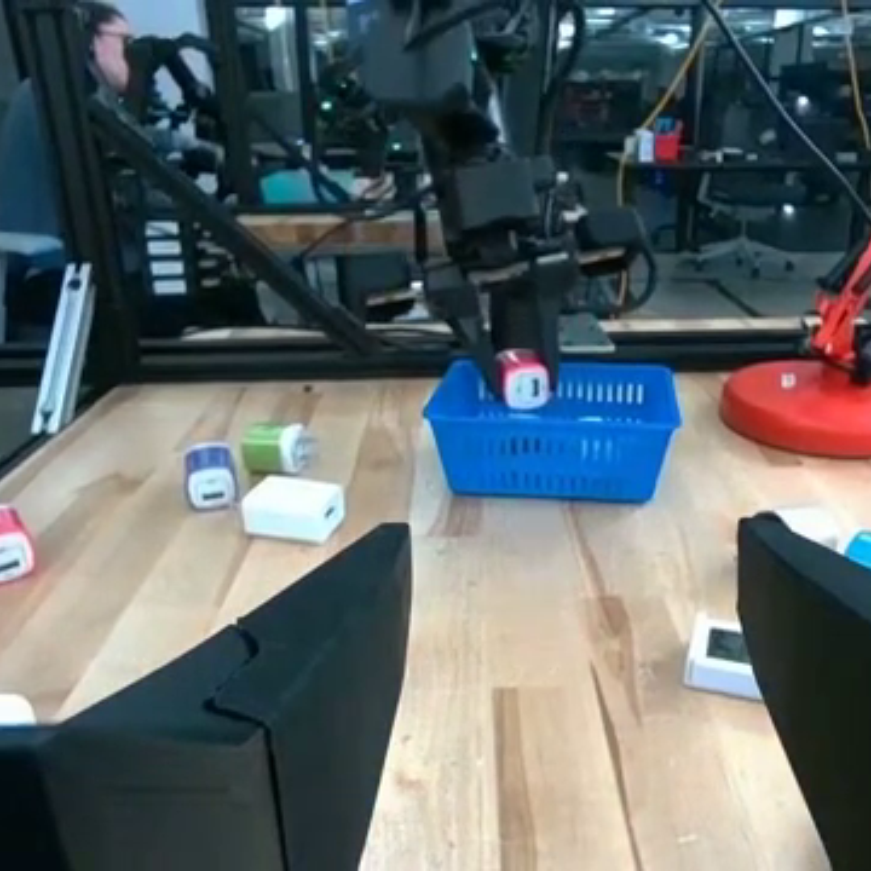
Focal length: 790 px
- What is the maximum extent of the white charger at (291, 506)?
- 5.6cm
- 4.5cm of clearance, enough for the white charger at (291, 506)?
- yes
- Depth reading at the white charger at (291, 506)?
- 44.2cm
